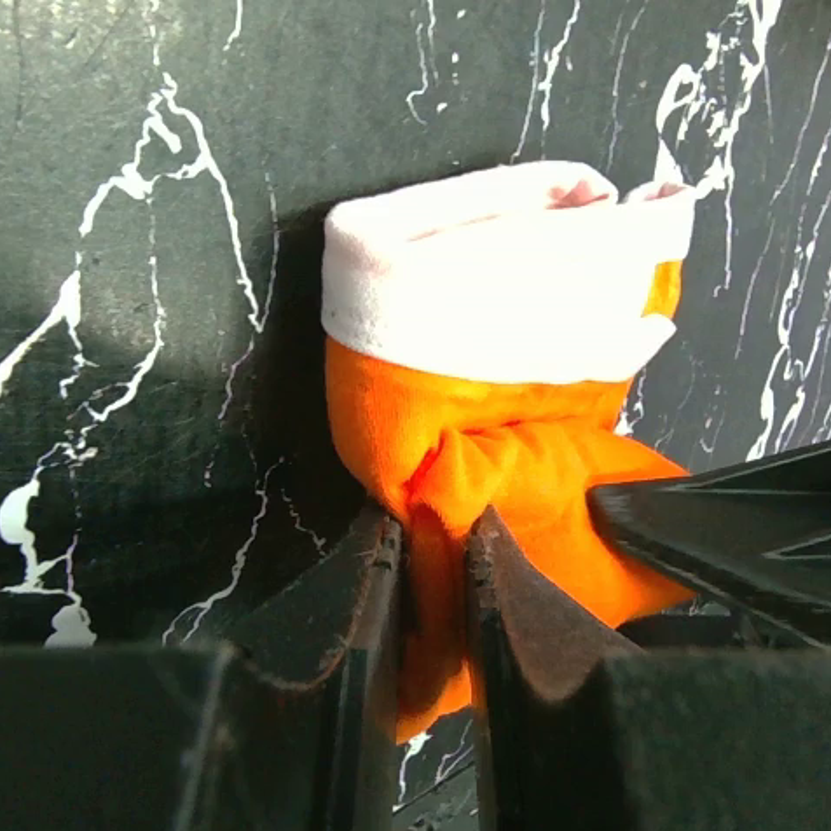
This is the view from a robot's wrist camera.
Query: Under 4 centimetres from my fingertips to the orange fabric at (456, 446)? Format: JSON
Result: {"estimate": true}
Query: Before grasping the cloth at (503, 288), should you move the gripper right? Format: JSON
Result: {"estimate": true}
